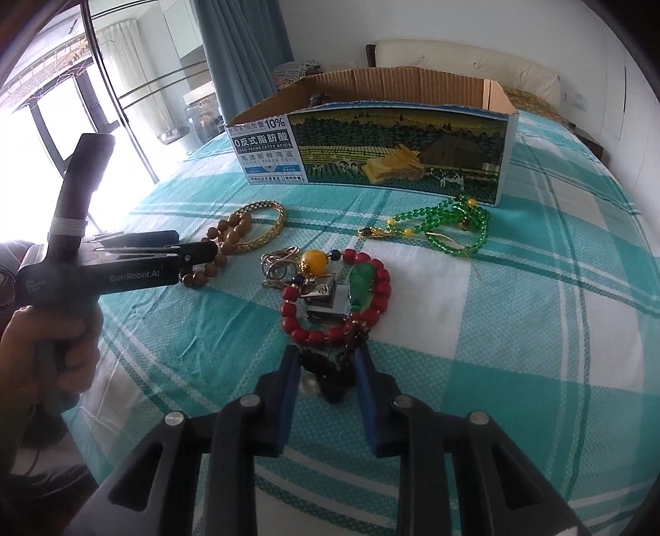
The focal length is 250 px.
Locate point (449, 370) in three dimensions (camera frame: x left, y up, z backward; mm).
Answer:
(-63, -43, -113)

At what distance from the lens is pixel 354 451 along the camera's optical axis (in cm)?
9.9

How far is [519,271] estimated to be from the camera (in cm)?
13.6

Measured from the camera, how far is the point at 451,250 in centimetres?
15.4

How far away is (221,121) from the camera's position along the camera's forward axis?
1560 millimetres

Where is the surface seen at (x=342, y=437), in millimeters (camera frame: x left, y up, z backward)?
(-8, -72, -104)

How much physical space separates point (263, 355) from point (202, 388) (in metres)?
0.046

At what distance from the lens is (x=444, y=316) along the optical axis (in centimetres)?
13.2

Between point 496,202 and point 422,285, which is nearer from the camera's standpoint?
point 422,285

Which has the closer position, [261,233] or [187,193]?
[261,233]

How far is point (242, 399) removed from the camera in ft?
0.252

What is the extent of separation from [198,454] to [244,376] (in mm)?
71

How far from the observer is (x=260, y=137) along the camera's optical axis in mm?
217

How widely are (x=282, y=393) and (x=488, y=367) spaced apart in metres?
0.103

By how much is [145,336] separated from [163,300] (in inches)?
1.44

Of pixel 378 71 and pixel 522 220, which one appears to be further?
pixel 378 71

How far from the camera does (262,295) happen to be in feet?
0.552

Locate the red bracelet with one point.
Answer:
(371, 305)
